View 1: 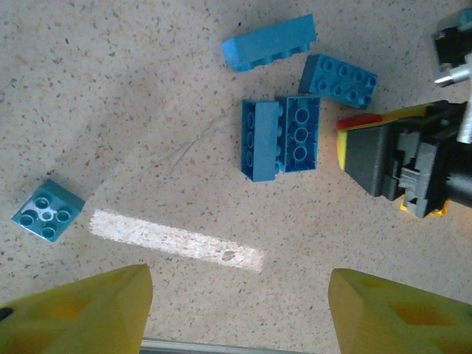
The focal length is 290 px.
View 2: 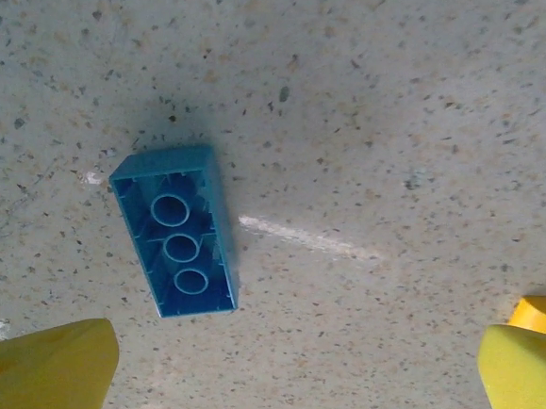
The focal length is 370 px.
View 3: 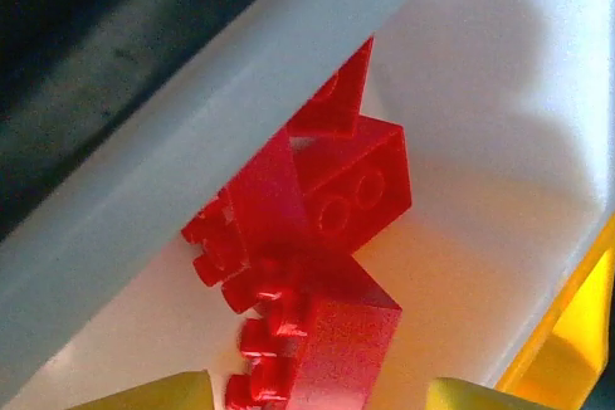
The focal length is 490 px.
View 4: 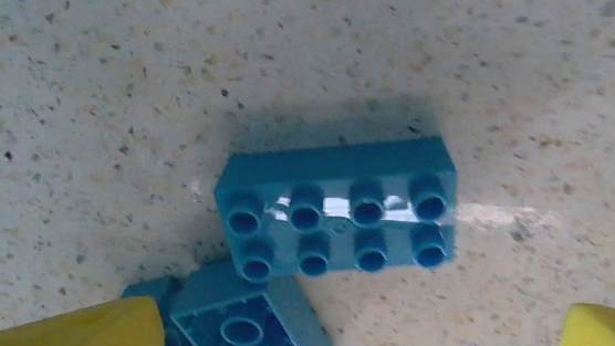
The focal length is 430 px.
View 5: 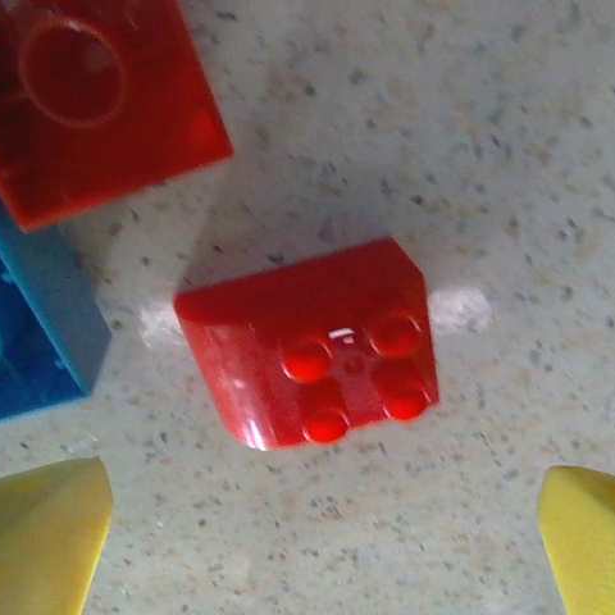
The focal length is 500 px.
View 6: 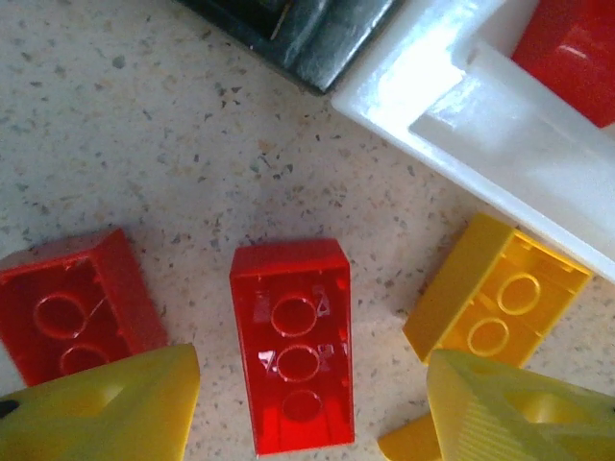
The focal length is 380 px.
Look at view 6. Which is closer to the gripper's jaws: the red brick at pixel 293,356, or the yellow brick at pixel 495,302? the red brick
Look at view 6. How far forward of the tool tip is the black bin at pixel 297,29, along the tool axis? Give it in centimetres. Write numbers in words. one centimetre
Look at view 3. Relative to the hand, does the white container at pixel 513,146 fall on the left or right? right
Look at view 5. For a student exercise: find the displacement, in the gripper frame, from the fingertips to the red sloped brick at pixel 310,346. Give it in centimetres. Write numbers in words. left: zero centimetres, up: three centimetres, forward: one centimetre
